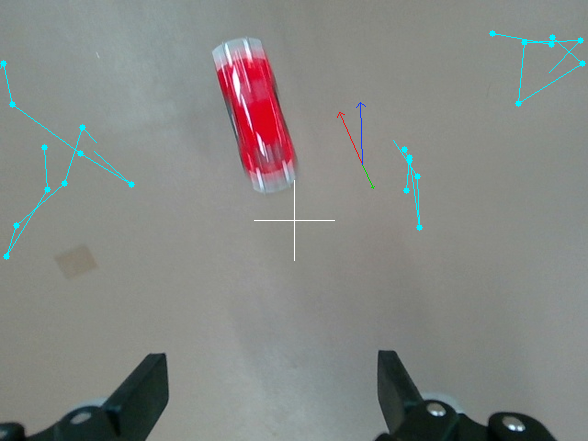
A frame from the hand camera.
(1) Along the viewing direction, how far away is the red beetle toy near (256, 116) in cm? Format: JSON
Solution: {"estimate_cm": 29.3}
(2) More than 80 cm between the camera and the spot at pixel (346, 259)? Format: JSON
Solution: {"estimate": false}
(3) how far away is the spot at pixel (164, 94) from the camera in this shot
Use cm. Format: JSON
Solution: {"estimate_cm": 30.6}
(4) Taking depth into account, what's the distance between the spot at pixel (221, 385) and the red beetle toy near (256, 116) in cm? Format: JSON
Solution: {"estimate_cm": 25.2}
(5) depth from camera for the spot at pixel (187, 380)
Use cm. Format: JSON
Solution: {"estimate_cm": 33.5}
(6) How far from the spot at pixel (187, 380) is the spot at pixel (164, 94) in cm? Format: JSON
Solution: {"estimate_cm": 26.3}
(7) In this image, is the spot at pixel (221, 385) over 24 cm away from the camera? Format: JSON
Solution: {"estimate": true}
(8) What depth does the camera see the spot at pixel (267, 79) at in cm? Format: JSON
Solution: {"estimate_cm": 30.0}
